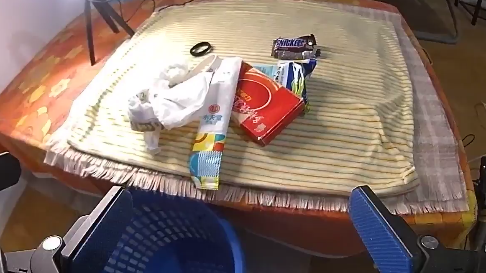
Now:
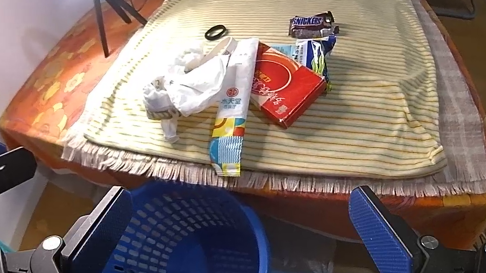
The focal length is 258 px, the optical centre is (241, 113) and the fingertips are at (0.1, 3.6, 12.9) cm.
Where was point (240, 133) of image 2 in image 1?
[220, 149]
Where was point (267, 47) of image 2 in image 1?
[249, 66]
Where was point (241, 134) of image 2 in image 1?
[220, 149]
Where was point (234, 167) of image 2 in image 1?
[213, 180]
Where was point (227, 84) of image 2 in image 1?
[209, 100]
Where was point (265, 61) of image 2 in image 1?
[247, 80]
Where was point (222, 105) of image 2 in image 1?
[204, 121]
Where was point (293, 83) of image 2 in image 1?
[273, 103]
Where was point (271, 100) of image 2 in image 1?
[250, 119]
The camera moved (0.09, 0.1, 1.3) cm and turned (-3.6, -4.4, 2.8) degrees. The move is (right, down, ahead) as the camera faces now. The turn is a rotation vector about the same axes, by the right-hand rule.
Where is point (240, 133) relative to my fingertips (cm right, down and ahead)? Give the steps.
Same point in image 1: (220, 149)
Lens distortion: small
Without the rotation = (220, 149) rotated by (3.6, 4.4, -2.8) degrees = (241, 133)
Parallax in x = 241 − 240 = 1 px, too small to triangulate
Depth ≈ 28.1 cm
Right of the camera = (x − centre x) × depth ÷ focal length = (240 − 241) × 28.1 ÷ 258 = -0.1 cm
Down from the camera = (y − centre y) × depth ÷ focal length = (133 − 113) × 28.1 ÷ 258 = 2.2 cm
From the fingertips = (right, down, depth) − fingertips = (-0.1, 2.2, 28.1) − (0.1, 3.6, 12.9) = (-0.2, -1.4, 15.2) cm
If I closed now, would that point be between the fingertips? no
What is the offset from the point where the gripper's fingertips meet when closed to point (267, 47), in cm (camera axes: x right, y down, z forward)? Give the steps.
Same point in image 1: (249, 66)
Lens distortion: small
Without the rotation = (249, 66) rotated by (3.6, 4.4, -2.8) degrees = (266, 48)
Parallax in x = 266 − 267 = -1 px, too small to triangulate
Depth ≈ 35.7 cm
Right of the camera ≈ 3.6 cm
Down from the camera ≈ -9.4 cm
From the fingertips = (right, down, depth) − fingertips = (3.6, -9.4, 35.7) − (0.1, 3.6, 12.9) = (3.5, -13.0, 22.8) cm
If I closed now, would that point be between the fingertips? no
